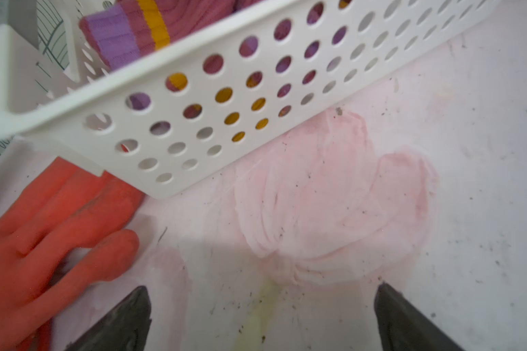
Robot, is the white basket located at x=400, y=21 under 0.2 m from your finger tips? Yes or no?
yes
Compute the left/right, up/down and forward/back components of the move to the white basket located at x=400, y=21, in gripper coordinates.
right: 0.071 m, up: 0.098 m and forward: 0.075 m
